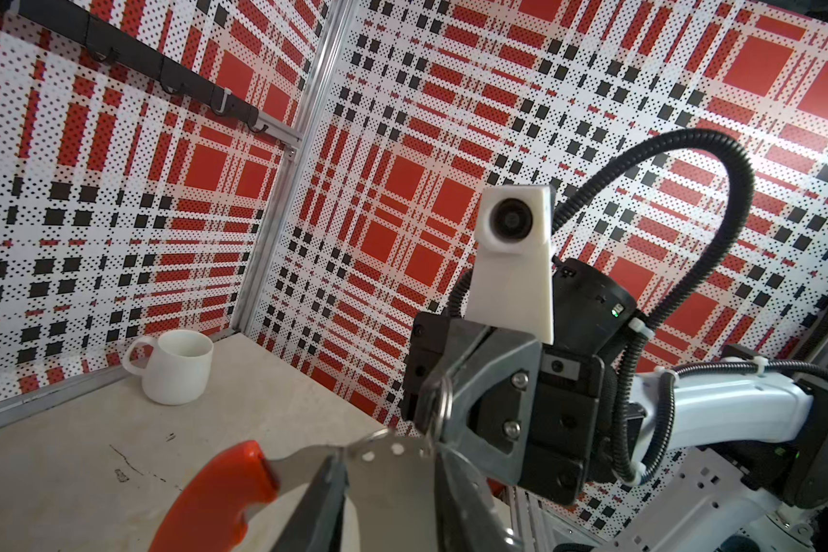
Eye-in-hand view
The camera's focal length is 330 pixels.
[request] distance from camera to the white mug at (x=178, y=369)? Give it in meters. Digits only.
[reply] 0.513
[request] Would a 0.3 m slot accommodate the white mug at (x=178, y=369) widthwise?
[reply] yes
